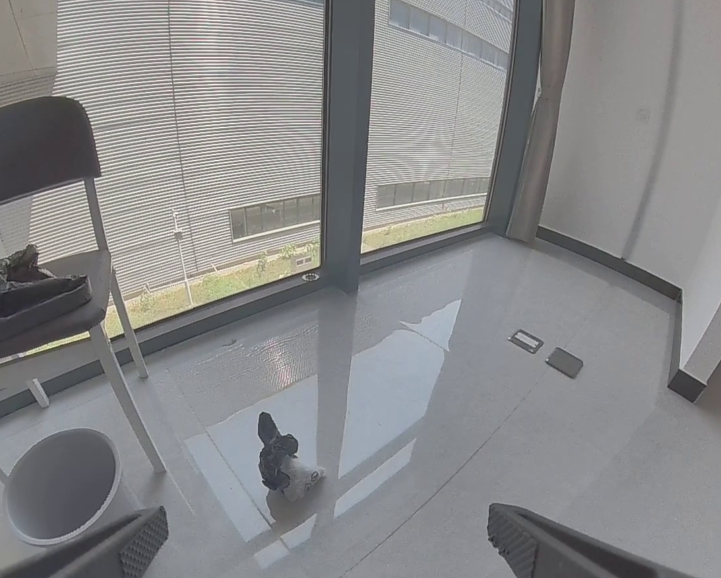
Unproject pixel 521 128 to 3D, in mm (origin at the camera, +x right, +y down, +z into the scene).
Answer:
(1072, -1076, 2106)

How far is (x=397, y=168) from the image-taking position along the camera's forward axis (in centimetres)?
163.1

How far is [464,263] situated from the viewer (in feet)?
6.114

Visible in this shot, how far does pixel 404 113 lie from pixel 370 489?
152.7 centimetres

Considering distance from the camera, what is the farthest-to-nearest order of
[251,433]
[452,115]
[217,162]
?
[452,115] > [217,162] > [251,433]

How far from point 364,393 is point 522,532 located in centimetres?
90.8

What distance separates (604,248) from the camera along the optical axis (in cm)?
215.8

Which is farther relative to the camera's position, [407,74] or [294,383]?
[407,74]

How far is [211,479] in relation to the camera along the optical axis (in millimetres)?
651

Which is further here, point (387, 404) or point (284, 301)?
point (284, 301)

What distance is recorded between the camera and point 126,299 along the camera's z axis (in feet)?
3.147

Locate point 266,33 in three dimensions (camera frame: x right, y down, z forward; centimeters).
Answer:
(-28.0, -84.9, 97.0)

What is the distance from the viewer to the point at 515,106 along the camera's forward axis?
6.804 ft

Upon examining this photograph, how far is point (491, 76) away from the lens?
6.226 ft

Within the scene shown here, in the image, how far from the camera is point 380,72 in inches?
52.78

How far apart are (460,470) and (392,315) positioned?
2.255 ft

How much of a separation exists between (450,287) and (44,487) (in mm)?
1602

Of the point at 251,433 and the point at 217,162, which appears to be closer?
the point at 251,433

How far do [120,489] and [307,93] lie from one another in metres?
1.291

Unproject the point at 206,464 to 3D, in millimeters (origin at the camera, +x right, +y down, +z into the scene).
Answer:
(-363, 411, 685)

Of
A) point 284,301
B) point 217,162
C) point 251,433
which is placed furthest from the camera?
point 284,301

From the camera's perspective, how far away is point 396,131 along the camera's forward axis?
60.38 inches

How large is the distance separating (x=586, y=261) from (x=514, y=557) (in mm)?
2643
